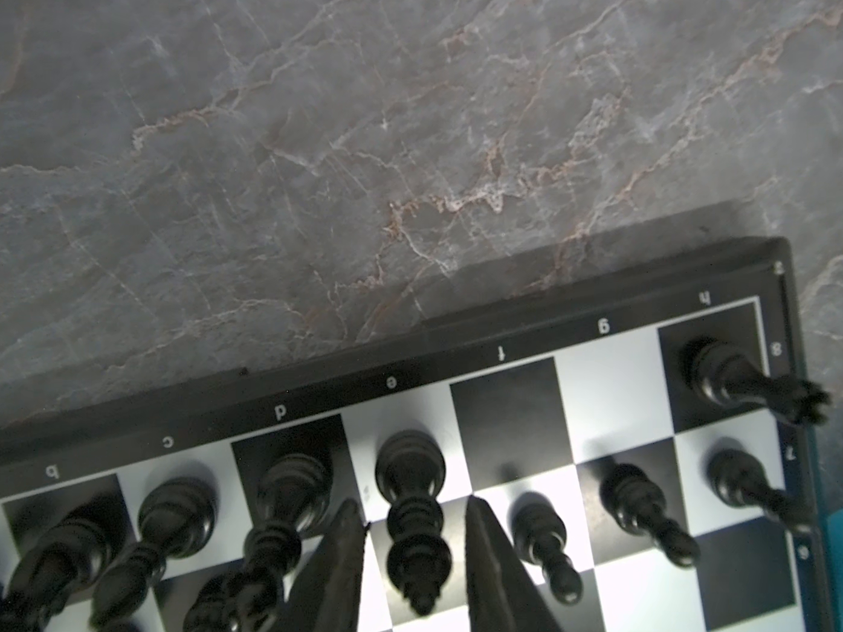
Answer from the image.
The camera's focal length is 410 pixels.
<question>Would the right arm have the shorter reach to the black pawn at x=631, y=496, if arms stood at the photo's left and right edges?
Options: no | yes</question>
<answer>yes</answer>
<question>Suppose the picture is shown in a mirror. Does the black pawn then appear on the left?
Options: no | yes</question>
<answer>yes</answer>
